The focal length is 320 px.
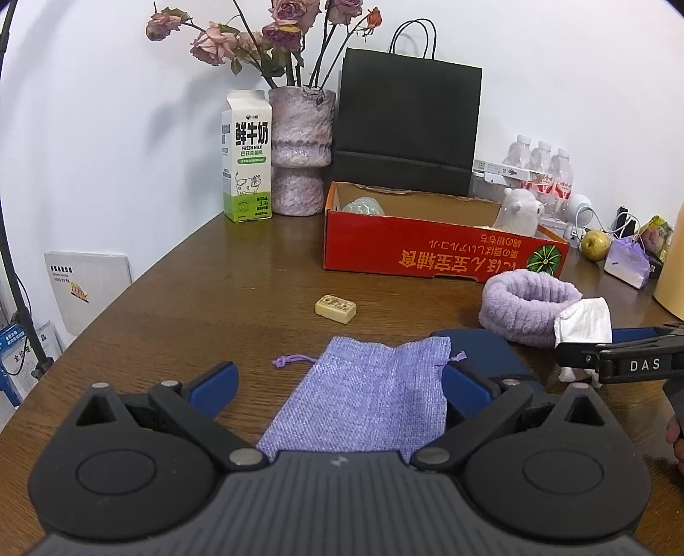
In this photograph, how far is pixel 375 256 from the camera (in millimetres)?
357

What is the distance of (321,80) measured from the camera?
21.90 inches

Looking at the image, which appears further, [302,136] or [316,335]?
[302,136]

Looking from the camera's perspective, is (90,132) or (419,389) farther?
(90,132)

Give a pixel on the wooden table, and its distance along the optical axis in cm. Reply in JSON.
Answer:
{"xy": [239, 291], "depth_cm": 31.2}

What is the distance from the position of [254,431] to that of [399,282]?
0.775 feet

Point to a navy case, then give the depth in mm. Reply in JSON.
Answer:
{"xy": [483, 346], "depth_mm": 208}

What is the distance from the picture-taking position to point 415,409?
0.166m

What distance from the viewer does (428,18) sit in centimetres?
47.9

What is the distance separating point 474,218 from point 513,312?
14.61 inches

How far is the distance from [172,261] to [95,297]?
0.696 meters

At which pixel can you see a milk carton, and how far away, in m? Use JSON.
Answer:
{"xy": [247, 158], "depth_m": 0.482}

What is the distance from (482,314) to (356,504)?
0.249 meters

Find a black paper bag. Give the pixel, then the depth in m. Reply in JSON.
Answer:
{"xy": [406, 124], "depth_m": 0.498}

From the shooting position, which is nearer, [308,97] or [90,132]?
[308,97]

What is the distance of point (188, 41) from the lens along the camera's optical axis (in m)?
0.500

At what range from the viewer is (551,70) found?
49.8 centimetres

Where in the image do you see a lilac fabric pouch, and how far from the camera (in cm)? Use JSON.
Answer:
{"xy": [363, 397], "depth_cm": 18.7}

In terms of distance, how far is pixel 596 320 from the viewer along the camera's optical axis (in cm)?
21.1

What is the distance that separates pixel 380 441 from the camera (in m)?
0.156

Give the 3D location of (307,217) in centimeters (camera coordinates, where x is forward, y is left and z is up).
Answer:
(57.3, 6.0, 12.5)

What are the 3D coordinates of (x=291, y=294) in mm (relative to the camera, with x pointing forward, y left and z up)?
(315, 49, -9)

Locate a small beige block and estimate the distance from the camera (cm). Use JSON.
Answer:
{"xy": [335, 309], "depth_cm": 27.4}
